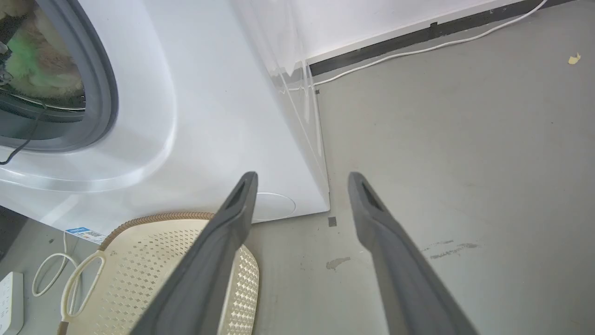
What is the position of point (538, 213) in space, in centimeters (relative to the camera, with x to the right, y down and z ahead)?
(40.3, 8.1, 35.6)

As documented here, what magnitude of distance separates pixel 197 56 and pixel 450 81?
633 millimetres

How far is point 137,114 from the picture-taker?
0.904 feet

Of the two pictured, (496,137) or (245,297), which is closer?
(245,297)

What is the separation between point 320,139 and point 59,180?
0.513m

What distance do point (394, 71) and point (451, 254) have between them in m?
0.529

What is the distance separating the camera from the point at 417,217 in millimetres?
419

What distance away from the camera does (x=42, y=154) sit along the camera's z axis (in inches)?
13.10

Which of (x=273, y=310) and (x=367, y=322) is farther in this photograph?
(x=273, y=310)

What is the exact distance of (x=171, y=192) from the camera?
1.233ft

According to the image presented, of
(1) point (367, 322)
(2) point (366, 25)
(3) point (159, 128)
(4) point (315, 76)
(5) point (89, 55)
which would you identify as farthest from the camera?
(4) point (315, 76)

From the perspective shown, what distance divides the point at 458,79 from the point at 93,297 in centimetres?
92.2

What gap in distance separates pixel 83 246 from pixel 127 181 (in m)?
0.535

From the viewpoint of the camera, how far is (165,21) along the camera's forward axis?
0.178 meters

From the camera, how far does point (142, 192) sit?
0.375 meters

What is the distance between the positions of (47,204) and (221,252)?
0.565 metres

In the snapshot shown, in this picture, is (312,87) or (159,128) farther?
(312,87)

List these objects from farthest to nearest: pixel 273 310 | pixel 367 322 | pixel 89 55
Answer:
pixel 273 310, pixel 367 322, pixel 89 55

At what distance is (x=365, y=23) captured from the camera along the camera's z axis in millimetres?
666

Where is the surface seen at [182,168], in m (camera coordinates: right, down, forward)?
(-0.161, 0.005, 0.326)

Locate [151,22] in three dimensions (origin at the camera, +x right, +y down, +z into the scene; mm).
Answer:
(-115, -115, 180)

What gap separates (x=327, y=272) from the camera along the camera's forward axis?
0.413 m

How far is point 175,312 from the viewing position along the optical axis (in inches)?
2.06
